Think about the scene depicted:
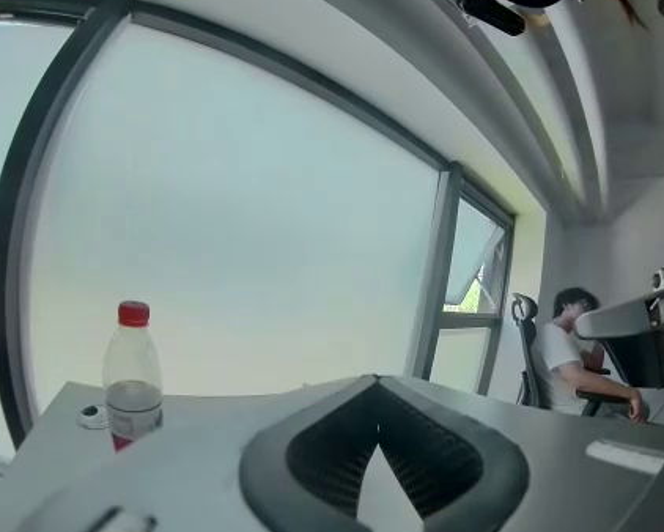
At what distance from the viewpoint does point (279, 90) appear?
77.9cm

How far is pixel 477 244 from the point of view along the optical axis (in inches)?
63.59

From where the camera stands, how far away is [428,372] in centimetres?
111.3

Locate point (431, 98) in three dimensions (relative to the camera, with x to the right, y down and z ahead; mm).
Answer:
(355, -640, 730)

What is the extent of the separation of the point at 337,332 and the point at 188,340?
0.55 metres

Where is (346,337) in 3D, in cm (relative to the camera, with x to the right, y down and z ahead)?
(5.9, 30.7, 99.5)

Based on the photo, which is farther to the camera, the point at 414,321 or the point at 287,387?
the point at 414,321

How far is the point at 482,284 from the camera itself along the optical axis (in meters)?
1.69

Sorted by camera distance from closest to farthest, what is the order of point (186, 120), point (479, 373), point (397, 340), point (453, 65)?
point (186, 120) → point (453, 65) → point (397, 340) → point (479, 373)

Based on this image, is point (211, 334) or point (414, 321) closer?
point (211, 334)

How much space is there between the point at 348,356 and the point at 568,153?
5.446 ft

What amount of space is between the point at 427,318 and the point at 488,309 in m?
0.89

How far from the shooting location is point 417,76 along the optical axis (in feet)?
2.13

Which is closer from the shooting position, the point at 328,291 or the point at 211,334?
the point at 211,334

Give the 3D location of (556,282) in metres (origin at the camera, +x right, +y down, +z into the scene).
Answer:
(2.126, 0.172, 1.667)

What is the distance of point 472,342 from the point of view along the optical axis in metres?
1.51

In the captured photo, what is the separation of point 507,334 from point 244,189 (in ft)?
6.26

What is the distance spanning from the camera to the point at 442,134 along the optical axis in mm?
931

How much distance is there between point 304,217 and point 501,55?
0.99 m

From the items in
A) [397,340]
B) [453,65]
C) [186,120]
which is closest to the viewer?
[186,120]

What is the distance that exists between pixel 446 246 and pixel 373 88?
31.95 inches

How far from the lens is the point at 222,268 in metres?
0.75

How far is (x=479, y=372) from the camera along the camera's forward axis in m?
1.58
